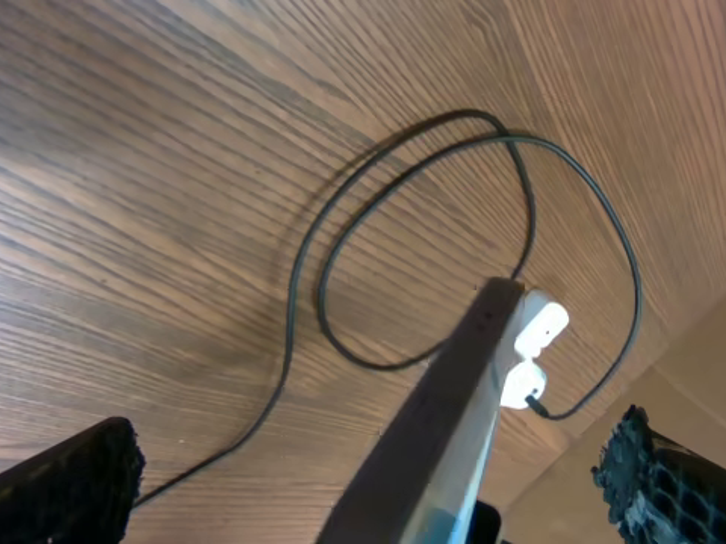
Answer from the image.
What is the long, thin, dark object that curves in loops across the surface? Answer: It is a cable.
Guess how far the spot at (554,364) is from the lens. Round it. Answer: 57 centimetres
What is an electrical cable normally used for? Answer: It is normally used to carry electrical power or signals between devices.
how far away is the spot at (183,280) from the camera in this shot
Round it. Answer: 29 centimetres
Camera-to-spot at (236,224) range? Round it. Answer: 29 centimetres
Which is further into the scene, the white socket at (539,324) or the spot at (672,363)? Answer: the spot at (672,363)
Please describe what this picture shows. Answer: The picture shows a looped dark cable and a white connector-like object on a brown wood-grain surface, with a long dark-edged object in front and black textured gripper fingers at the lower corners.
